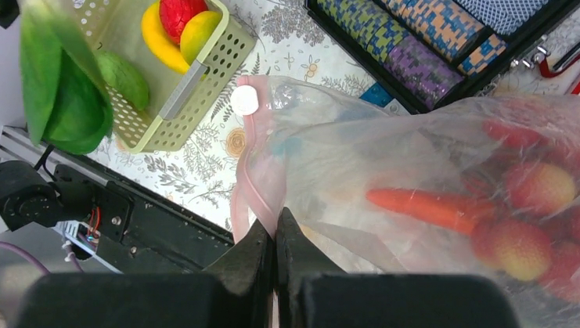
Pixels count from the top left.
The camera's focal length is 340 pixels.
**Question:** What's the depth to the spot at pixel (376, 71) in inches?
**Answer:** 13.8 inches.

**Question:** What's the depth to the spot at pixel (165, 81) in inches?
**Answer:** 19.7 inches.

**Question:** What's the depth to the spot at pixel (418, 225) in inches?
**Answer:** 11.5 inches.

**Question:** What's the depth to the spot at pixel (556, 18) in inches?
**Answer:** 11.5 inches.

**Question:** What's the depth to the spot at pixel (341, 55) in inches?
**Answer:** 15.7 inches.

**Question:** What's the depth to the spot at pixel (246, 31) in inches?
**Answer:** 16.3 inches.

